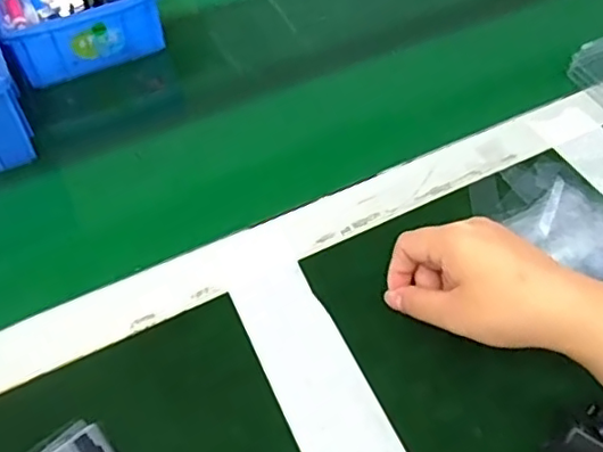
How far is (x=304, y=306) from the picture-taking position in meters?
0.416

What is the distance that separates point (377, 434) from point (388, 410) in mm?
15

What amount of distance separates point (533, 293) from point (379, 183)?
170 millimetres

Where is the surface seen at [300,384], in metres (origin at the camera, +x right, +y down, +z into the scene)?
(0.001, 0.091, 0.388)

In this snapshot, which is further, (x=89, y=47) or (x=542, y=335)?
(x=89, y=47)

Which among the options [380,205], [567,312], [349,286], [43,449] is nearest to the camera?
[567,312]

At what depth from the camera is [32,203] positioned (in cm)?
61.8

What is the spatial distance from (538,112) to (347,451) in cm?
31.7

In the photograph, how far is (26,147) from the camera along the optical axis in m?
0.497

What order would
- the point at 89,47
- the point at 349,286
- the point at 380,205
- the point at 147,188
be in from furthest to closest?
1. the point at 147,188
2. the point at 89,47
3. the point at 380,205
4. the point at 349,286

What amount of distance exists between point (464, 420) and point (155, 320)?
19.6 cm

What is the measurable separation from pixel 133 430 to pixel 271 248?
138mm

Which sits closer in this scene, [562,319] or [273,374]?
[562,319]

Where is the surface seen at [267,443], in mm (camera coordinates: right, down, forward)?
(-17, 118, 369)

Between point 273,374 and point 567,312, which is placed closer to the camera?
point 567,312

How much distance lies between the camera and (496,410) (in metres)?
0.362

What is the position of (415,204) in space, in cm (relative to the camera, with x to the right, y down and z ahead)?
(8.4, -1.7, 46.5)

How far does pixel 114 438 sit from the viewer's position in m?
0.373

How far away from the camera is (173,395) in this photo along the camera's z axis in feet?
1.272

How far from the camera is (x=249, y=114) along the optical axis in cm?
64.2

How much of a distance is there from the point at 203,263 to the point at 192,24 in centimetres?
26.5

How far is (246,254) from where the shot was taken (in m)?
0.439

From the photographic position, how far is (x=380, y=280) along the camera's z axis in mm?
422
